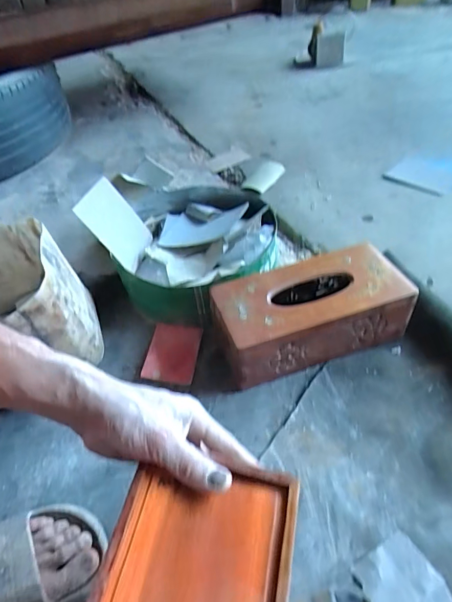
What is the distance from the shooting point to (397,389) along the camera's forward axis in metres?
0.536

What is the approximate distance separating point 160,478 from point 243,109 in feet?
3.768

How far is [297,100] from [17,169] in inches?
31.51

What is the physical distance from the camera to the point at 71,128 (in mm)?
1111

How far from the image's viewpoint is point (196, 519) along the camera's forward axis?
11.39 inches

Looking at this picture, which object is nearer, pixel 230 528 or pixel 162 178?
pixel 230 528

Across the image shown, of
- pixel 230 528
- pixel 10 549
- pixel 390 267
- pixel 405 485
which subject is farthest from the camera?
pixel 390 267

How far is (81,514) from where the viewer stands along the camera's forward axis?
441 millimetres

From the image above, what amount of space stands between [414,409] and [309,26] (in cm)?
164.0

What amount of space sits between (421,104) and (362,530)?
1.123m

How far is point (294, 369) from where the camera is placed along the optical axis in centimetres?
55.2

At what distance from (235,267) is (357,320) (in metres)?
0.190

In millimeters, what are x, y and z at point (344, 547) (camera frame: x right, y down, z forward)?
(125, 258, 417)

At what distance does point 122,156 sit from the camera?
1028 millimetres

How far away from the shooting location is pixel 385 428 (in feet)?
1.621

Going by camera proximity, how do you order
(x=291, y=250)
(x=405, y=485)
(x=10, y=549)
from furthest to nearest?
(x=291, y=250), (x=405, y=485), (x=10, y=549)

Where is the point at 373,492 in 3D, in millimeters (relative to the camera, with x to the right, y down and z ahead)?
(165, 215, 446)

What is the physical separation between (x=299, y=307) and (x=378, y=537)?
269 millimetres

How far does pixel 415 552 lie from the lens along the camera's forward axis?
0.398 metres

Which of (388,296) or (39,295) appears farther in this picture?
(388,296)

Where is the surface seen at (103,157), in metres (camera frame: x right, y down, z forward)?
(-0.317, -0.371, 1.025)

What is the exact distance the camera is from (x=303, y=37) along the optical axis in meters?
1.566

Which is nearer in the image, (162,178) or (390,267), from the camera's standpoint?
(390,267)
